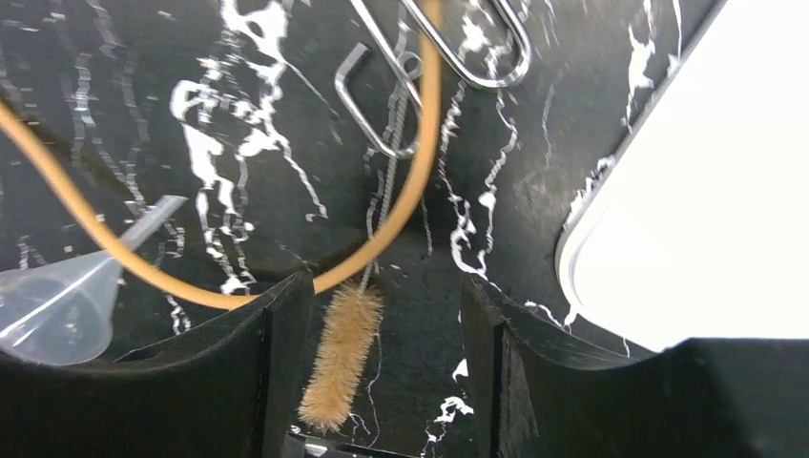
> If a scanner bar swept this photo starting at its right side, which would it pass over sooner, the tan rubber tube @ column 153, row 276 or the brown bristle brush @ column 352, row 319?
The brown bristle brush.
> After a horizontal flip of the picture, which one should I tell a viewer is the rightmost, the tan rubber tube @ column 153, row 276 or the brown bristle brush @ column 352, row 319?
The tan rubber tube.
